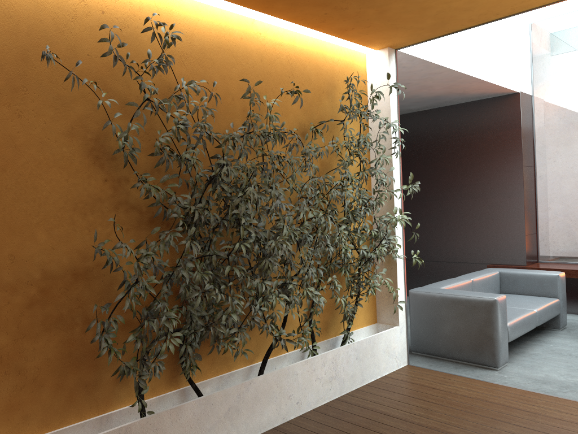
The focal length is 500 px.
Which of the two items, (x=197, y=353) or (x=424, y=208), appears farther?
(x=424, y=208)

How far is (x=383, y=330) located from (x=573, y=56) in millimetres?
4875

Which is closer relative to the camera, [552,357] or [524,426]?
[524,426]

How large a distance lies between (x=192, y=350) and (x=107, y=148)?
136 cm

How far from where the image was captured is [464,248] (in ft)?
24.8

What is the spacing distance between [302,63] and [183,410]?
2.82 metres

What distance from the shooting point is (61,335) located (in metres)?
2.76

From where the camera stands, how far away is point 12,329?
2.59 meters

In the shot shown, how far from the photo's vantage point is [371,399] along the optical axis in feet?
13.0

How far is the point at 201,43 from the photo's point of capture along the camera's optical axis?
3.46 meters

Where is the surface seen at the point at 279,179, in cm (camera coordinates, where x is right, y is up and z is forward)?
(-7, 29, 397)

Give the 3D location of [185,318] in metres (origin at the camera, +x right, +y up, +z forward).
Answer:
(-0.64, -0.63, 3.09)

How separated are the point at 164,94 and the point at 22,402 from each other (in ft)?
6.44

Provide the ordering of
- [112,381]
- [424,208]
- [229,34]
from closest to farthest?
[112,381] → [229,34] → [424,208]

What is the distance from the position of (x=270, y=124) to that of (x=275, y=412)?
2142 millimetres

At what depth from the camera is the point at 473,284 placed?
18.7ft

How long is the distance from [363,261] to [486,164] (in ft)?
11.8

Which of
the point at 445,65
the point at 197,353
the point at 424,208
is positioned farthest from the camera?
the point at 424,208

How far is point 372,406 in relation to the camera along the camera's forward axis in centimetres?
383

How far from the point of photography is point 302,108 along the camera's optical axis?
4.17 meters

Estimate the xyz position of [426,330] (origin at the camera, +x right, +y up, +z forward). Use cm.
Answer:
(137, -113, 499)

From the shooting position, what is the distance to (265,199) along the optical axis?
11.0 ft

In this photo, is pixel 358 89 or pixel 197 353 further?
pixel 358 89
